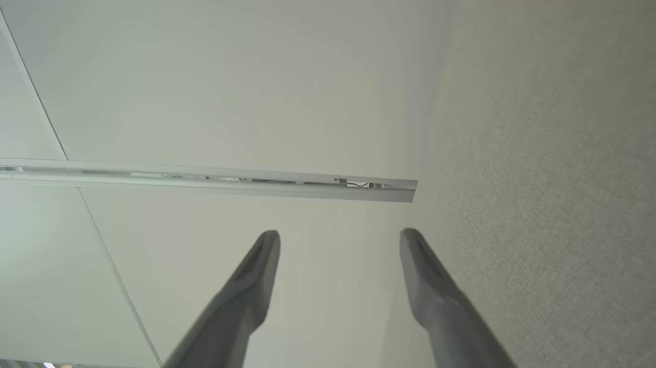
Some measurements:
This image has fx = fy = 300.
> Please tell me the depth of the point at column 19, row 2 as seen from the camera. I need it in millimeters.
515
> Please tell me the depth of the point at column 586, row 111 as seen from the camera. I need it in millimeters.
177
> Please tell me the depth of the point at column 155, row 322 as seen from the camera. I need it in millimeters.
842
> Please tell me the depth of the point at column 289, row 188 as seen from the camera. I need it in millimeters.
661
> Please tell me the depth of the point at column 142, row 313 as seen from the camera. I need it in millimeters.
828
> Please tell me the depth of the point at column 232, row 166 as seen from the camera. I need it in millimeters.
646
